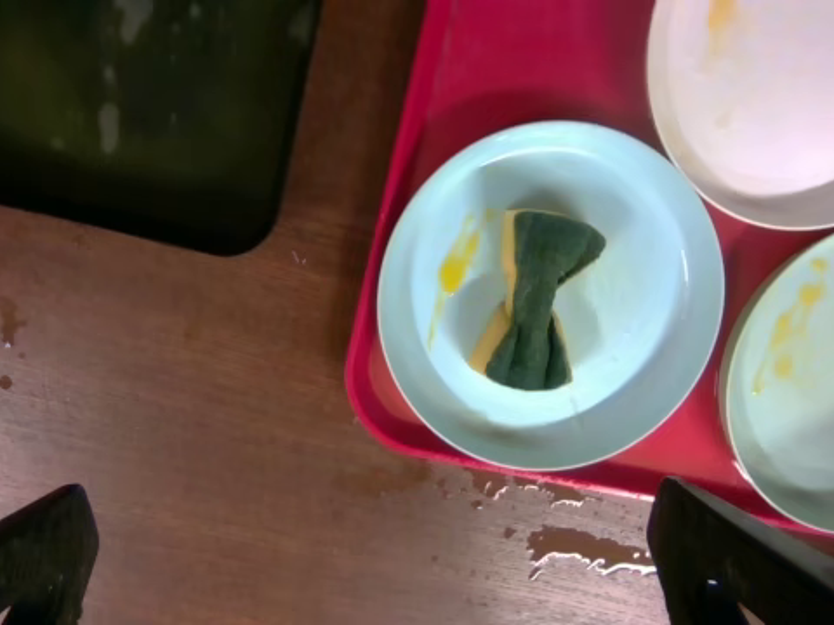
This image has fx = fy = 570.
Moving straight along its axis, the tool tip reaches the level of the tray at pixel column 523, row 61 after 25.6 cm.
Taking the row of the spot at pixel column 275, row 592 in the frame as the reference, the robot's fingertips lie above it.
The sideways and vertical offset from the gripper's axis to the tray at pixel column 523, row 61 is 7.8 cm right and 6.1 cm up.
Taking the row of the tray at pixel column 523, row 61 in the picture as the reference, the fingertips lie below it.
